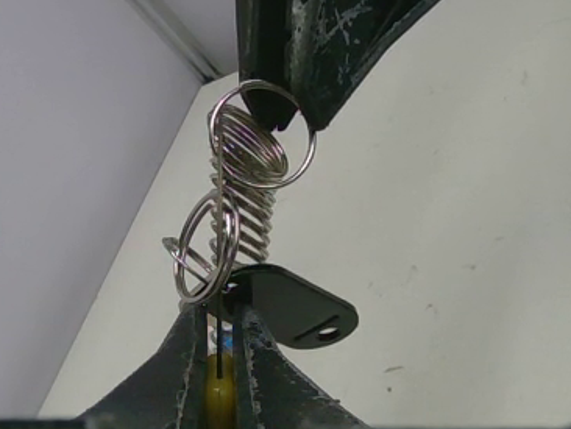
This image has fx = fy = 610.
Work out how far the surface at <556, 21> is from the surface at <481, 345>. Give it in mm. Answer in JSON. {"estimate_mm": 331}
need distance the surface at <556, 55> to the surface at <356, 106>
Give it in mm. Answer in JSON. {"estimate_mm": 210}
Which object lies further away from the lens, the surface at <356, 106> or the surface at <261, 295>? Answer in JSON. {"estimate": "surface at <356, 106>"}
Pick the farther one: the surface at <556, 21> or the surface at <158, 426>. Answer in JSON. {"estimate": "surface at <556, 21>"}
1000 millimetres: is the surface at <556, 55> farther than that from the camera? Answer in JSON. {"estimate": false}
